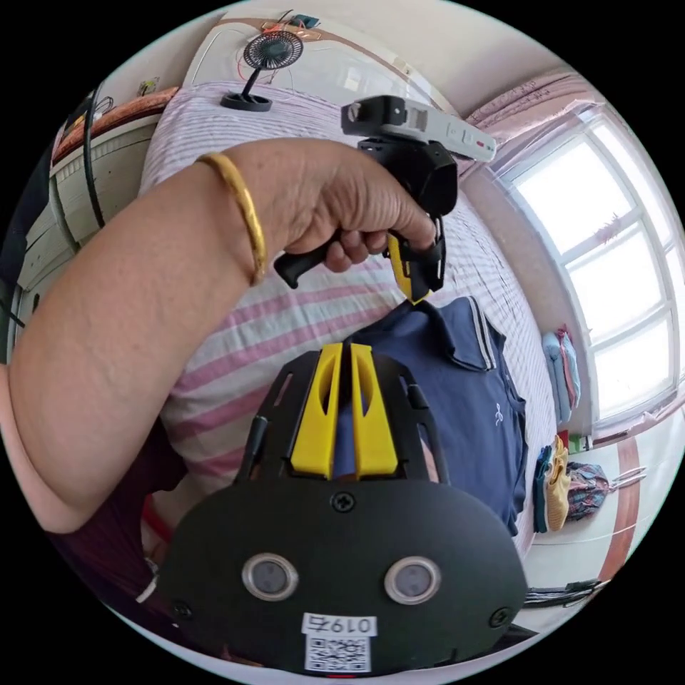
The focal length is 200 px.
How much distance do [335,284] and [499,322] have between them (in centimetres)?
76.0

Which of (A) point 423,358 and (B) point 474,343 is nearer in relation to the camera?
(A) point 423,358

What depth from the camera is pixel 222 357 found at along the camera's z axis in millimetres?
176

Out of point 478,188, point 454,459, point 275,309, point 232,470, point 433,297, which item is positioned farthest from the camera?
point 478,188

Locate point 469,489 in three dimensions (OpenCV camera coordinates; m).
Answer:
(0.247, 0.282, 0.291)

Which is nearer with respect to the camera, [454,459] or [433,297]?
[454,459]

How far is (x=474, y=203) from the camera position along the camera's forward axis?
1702mm

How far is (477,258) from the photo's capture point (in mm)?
817

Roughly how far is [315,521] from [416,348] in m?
0.31

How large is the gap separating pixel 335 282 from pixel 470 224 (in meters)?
1.43

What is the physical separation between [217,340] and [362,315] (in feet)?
0.65

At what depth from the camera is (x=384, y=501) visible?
0.04 meters

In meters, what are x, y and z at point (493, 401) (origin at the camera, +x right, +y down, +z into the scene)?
(0.376, 0.136, 0.413)

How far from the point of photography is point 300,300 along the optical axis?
240 millimetres

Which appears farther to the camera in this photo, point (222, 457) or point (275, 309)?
point (275, 309)

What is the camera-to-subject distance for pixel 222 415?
0.16m

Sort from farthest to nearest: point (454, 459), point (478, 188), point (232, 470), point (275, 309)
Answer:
point (478, 188), point (454, 459), point (275, 309), point (232, 470)

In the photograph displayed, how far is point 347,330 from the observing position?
0.27 meters

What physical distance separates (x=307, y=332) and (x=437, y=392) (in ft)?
0.79

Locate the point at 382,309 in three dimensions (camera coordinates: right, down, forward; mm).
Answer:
(61, -62, 318)

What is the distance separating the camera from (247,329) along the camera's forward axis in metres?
0.20

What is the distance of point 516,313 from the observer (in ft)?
3.02

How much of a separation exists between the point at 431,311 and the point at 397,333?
0.10 m
